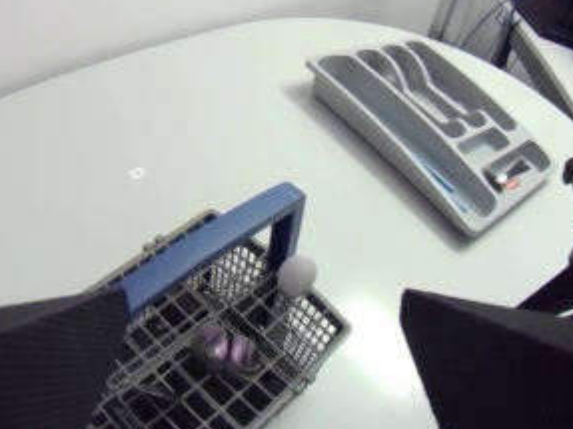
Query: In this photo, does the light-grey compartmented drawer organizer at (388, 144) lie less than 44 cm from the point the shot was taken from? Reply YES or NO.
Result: NO.
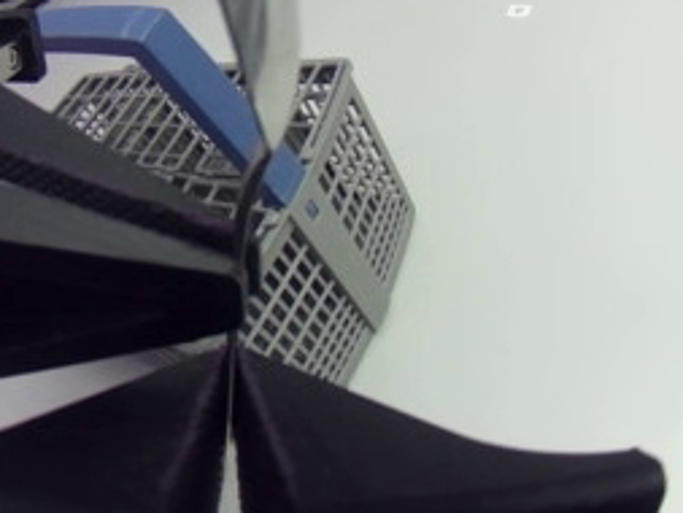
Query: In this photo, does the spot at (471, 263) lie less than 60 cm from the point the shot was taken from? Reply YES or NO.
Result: YES.
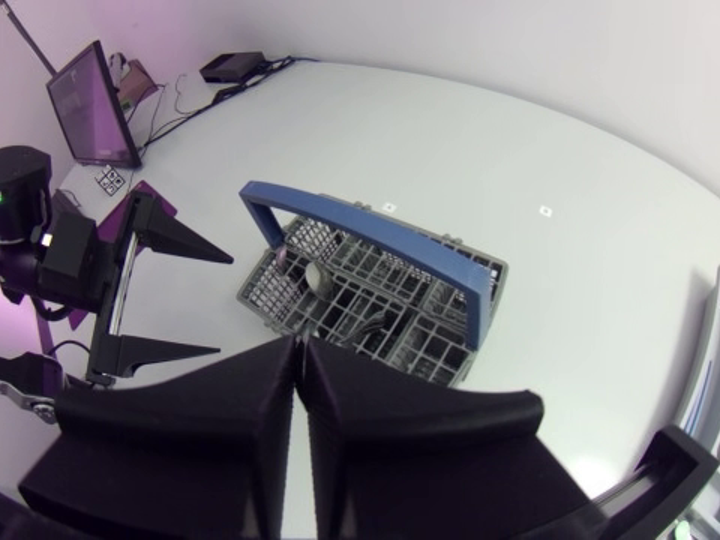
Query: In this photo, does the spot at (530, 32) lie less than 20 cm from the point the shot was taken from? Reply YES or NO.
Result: NO.
